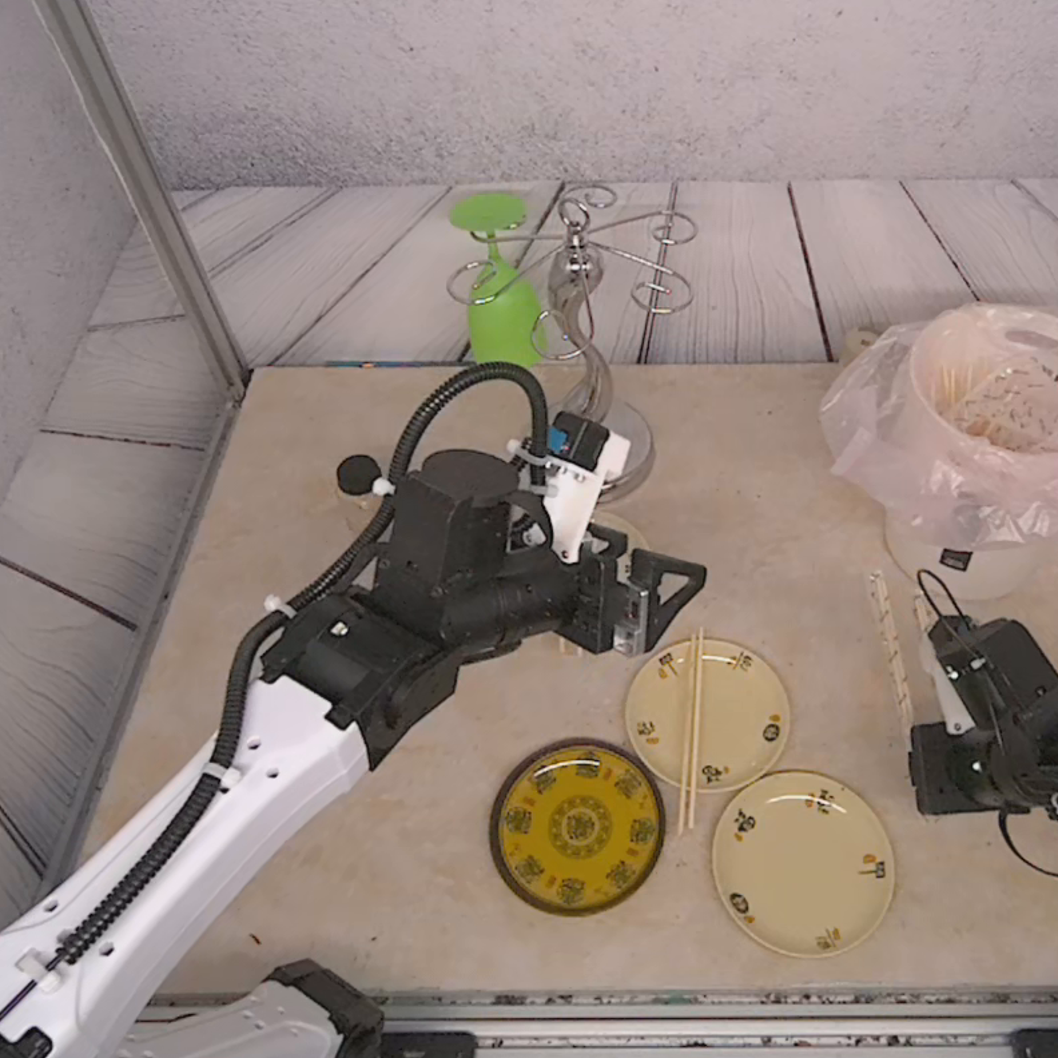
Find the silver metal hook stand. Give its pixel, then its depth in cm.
(584, 223), 91.0 cm
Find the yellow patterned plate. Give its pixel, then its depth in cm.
(580, 827), 87.4 cm
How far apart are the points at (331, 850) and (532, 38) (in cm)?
76.0
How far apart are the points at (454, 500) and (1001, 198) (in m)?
0.792
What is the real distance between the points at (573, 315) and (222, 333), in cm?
49.1
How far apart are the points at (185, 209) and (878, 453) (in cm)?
78.5
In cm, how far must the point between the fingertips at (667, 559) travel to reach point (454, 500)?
22.5
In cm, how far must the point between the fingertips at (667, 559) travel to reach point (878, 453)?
25.5
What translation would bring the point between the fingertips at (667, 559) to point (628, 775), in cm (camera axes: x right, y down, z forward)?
-3.3, 21.1, 16.4
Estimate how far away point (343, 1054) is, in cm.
64.3
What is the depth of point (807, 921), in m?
0.813
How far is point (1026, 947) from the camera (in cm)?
81.2
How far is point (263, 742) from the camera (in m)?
0.491
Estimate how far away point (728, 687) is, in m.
0.944
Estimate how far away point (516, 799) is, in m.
0.881
